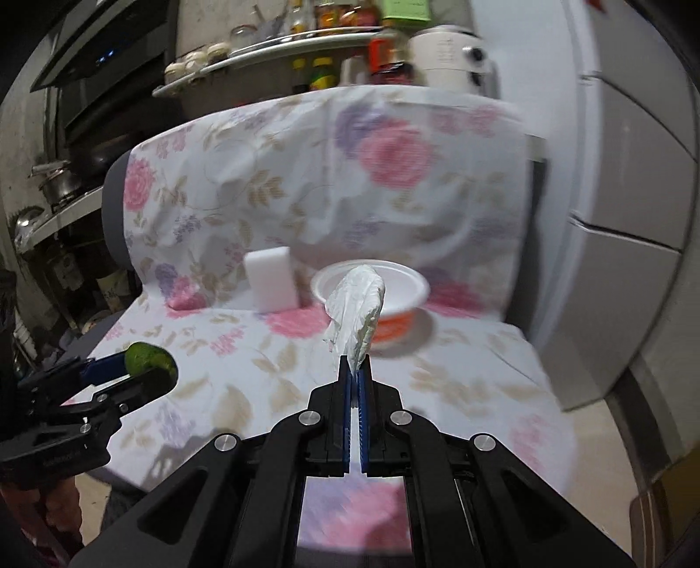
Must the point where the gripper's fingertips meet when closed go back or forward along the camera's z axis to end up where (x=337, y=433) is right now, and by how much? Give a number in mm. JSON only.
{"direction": "back", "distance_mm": 54}

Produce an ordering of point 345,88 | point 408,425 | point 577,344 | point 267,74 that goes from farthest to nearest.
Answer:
point 267,74 > point 577,344 > point 345,88 > point 408,425

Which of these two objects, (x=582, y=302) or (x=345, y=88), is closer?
(x=345, y=88)

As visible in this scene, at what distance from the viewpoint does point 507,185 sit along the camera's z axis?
321 mm

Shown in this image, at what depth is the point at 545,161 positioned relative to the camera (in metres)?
0.389

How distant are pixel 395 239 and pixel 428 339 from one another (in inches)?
6.04

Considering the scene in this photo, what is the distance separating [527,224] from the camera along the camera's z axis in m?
0.497

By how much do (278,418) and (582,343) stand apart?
64.1 cm

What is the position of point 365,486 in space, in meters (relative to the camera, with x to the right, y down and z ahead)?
(0.011, 0.163, 0.193)

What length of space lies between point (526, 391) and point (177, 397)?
1.362 ft

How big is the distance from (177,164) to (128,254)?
0.241 m

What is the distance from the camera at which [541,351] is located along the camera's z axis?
0.466 m

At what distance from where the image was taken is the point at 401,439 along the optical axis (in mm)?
73

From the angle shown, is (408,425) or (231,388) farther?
(231,388)

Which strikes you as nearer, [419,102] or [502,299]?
[419,102]

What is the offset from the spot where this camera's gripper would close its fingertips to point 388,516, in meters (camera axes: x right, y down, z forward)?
(0.029, 0.142, 0.037)

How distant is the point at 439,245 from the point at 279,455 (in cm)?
37.5

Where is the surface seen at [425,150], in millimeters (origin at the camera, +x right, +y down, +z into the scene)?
(104, -211, 335)

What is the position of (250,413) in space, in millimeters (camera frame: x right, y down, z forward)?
(-110, 124, 258)

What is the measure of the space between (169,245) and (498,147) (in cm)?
57.6

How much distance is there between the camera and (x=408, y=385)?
0.960 feet

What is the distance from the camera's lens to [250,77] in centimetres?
62.2

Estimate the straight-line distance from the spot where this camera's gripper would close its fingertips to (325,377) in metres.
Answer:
0.192

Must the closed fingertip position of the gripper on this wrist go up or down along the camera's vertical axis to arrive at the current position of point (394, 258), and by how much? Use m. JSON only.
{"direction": "up", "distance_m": 0.097}

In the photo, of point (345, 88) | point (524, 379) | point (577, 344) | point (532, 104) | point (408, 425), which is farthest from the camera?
point (577, 344)

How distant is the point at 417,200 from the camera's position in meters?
0.361

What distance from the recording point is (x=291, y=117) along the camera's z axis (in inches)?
13.25
